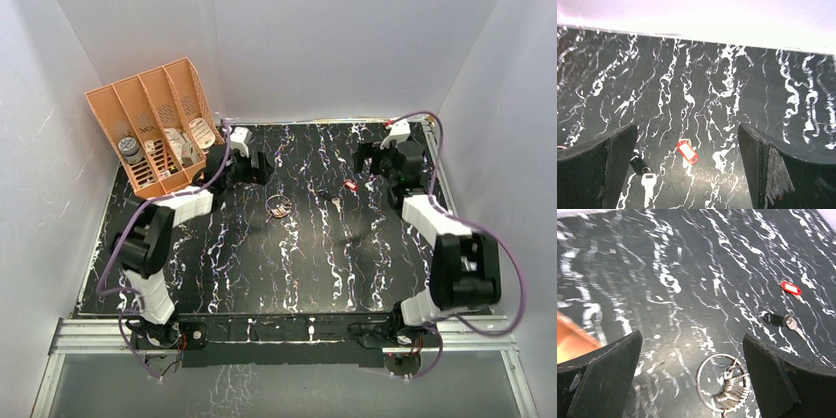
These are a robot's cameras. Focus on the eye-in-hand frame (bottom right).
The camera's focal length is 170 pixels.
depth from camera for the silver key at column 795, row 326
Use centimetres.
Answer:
About 33.2 centimetres.
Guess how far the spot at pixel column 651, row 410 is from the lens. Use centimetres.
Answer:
About 22.2 centimetres.
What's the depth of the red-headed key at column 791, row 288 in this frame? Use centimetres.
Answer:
About 36.3 centimetres.
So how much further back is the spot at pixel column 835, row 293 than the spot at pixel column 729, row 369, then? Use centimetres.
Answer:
About 13.3 centimetres.
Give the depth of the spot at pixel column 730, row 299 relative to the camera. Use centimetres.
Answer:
About 31.6 centimetres.
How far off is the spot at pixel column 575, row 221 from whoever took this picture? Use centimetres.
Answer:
About 28.9 centimetres.
